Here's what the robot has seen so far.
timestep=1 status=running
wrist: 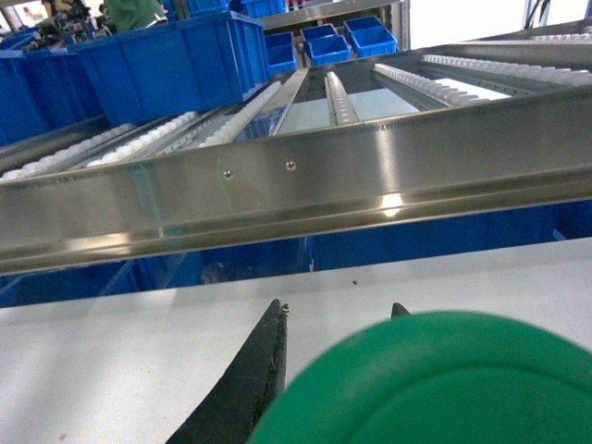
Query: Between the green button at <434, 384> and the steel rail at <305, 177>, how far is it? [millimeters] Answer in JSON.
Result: {"answer_mm": 282}
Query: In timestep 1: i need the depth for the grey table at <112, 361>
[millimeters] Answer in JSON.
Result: {"answer_mm": 378}
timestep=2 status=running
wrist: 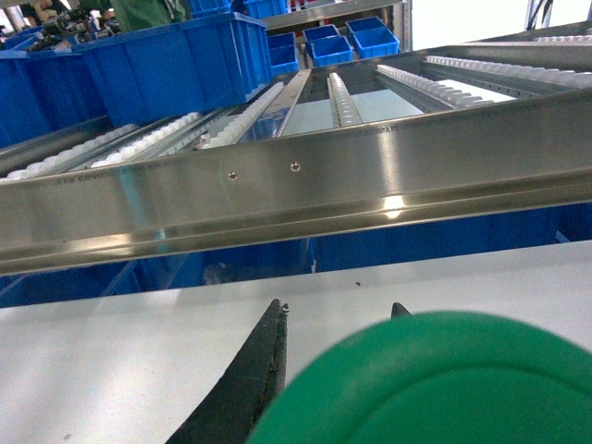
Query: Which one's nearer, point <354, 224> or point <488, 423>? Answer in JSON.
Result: {"answer": "point <488, 423>"}
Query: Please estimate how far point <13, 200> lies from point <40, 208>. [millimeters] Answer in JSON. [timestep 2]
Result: {"answer_mm": 24}
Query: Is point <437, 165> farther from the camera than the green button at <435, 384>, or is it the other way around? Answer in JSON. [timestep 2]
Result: {"answer": "point <437, 165>"}
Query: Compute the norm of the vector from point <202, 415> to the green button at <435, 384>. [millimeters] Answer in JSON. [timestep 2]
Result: {"answer_mm": 41}
